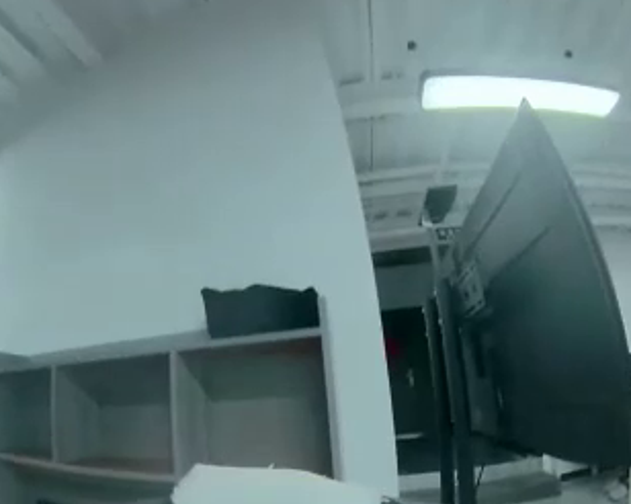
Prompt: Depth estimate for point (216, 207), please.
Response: about 744mm

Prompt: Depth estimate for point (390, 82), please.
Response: about 1939mm

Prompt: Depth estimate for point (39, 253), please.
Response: about 804mm

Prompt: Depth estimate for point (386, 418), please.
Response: about 500mm

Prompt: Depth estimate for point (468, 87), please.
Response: about 1479mm

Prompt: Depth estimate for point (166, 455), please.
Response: about 497mm

